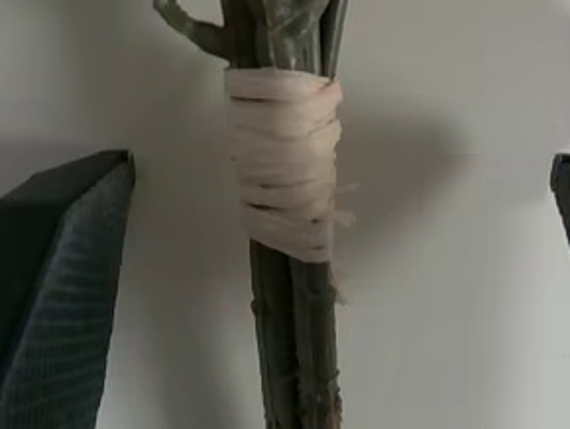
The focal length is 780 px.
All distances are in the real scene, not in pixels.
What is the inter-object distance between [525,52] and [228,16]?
4.7 cm

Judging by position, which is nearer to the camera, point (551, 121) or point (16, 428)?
point (16, 428)

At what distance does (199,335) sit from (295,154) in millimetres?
34

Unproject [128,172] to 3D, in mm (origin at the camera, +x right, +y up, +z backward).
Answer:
(-20, 6, -99)

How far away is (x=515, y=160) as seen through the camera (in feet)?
0.363

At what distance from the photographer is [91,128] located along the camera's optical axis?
4.02 inches

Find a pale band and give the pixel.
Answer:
[287,160]

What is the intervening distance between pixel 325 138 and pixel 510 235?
1.52 inches

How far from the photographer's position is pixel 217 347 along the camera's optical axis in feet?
0.353

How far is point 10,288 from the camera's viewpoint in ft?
0.227

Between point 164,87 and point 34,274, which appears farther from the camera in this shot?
point 164,87

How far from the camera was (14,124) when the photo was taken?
0.101 meters

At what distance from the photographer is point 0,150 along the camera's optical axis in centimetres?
10.1

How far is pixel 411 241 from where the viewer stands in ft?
0.357

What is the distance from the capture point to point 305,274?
0.092 m

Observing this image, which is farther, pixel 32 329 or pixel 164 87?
pixel 164 87

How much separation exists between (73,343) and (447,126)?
2.29 inches

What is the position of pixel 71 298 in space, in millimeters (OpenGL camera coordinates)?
(-21, -8, -78)
